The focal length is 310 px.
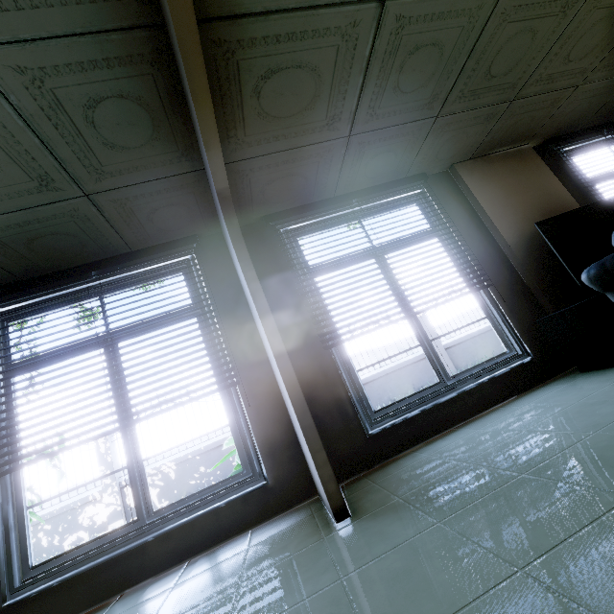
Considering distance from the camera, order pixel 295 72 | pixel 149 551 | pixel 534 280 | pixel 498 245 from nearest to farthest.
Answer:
pixel 295 72 < pixel 149 551 < pixel 534 280 < pixel 498 245

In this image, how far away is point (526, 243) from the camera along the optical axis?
3686mm

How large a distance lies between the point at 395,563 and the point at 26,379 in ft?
10.4

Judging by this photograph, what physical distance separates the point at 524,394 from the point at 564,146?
387cm

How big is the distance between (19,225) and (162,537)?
2.70 metres

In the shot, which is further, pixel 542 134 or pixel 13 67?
pixel 542 134

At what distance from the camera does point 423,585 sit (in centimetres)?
106

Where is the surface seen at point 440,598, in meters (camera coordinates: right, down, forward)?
(0.42, 0.92, 0.97)

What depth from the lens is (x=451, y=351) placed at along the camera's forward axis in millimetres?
9945

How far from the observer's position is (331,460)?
2.73m

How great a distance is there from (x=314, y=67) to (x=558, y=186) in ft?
12.5

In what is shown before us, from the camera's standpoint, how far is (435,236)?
368 centimetres

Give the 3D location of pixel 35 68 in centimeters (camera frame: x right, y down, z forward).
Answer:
(-144, -126, 162)

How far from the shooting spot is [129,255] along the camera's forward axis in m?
3.15

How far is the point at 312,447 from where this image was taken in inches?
79.5

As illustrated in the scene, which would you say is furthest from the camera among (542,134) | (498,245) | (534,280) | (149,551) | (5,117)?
(542,134)

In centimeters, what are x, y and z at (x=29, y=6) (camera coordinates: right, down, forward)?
(-128, -139, 142)

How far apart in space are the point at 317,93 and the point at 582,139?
4.66 m

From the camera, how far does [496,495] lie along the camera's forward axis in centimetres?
143

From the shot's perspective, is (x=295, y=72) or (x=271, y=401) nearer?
(x=295, y=72)

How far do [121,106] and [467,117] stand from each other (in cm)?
332

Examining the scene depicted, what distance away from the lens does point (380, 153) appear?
10.8ft

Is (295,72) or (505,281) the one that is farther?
(505,281)
